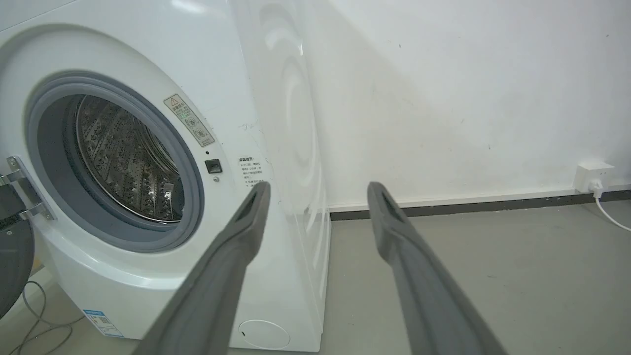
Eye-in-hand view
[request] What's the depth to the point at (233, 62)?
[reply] roughly 0.287 m
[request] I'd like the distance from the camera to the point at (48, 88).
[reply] roughly 0.355 m
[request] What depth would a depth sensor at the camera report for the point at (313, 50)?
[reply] roughly 0.738 m
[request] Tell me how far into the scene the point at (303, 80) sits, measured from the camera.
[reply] roughly 0.650 m
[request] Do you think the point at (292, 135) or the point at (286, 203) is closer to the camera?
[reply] the point at (286, 203)
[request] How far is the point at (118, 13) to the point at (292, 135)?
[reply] roughly 0.295 m
